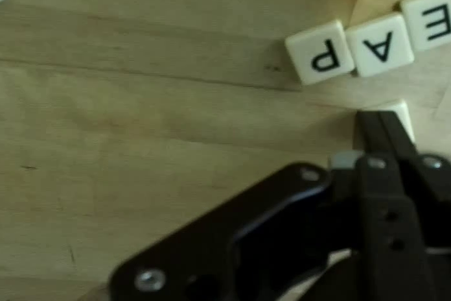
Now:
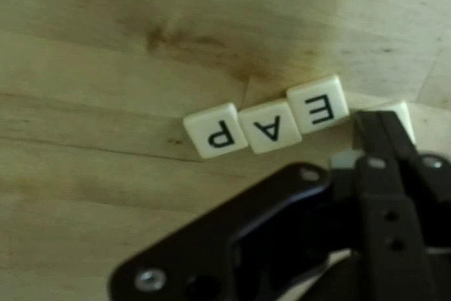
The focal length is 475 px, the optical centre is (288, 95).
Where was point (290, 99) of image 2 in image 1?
[405, 12]
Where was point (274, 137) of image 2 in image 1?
[384, 57]
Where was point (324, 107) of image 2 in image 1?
[443, 19]
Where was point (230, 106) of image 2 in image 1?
[337, 22]
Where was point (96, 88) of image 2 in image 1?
[192, 7]
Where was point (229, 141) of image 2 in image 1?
[334, 63]
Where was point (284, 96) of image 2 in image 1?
[398, 9]
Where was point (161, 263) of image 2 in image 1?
on the gripper
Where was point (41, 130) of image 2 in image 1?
[131, 58]
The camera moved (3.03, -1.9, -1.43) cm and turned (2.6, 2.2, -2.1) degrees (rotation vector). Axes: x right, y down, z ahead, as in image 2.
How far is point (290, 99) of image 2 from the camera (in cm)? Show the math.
In image 1: (405, 12)
Lens distortion: small
Corrected for the turn = (405, 12) rotated by (-2.6, -2.2, 2.1) degrees = (388, 39)
Shift in x = 388 - 290 = 98 px
Pixels from centre = 388 - 288 = 100 px
Depth = (focal length · move right - pixels from centre · move ahead) / shift = (475 · 3.03 - 100 · (-1.43)) / 98 = (1439.25 - (-143)) / 98 = 1582.25 / 98 = 16.1 cm
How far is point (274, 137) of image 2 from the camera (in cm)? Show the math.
In image 1: (384, 57)
Lens distortion: small
Corrected for the turn = (384, 57) rotated by (-2.6, -2.2, 2.1) degrees = (366, 82)
Shift in x = 366 - 274 = 92 px
Pixels from centre = 366 - 288 = 78 px
Depth = (focal length · move right - pixels from centre · move ahead) / shift = (475 · 3.03 - 78 · (-1.43)) / 92 = (1439.25 - (-111.54)) / 92 = 1550.79 / 92 = 16.9 cm
